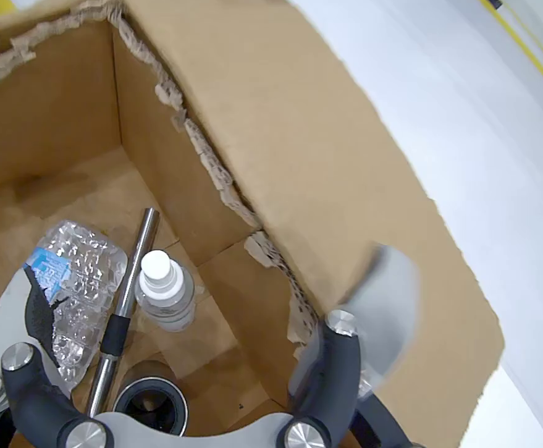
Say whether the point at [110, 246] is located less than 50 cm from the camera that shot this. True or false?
true
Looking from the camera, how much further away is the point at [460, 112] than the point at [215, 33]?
145.4 cm
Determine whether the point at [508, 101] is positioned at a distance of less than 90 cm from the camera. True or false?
false
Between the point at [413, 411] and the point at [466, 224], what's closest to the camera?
the point at [413, 411]
